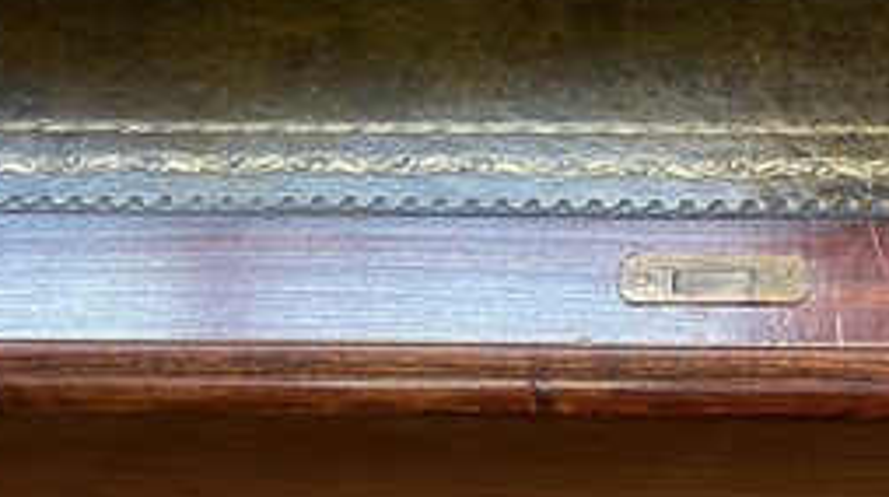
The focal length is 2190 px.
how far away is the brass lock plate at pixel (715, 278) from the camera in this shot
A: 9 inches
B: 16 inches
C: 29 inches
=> C
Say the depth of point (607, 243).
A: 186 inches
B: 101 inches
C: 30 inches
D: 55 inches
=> C
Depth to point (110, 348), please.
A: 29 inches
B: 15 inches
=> A
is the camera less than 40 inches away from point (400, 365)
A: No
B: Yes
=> B
